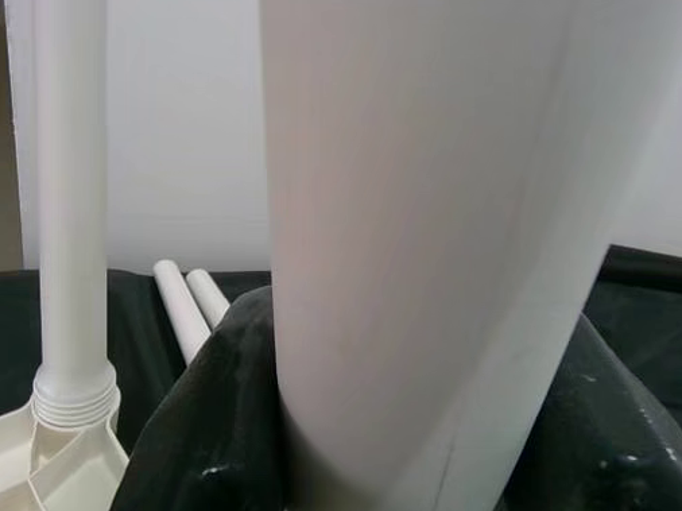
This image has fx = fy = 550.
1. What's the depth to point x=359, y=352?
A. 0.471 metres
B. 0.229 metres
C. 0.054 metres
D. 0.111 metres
C. 0.054 metres
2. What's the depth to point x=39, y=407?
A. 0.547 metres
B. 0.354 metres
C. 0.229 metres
B. 0.354 metres
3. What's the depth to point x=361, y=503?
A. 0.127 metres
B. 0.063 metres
B. 0.063 metres
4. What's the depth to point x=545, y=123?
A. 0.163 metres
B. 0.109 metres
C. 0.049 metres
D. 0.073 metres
C. 0.049 metres
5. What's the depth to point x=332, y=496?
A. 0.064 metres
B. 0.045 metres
A. 0.064 metres
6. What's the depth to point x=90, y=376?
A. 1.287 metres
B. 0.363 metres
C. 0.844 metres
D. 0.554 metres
B. 0.363 metres
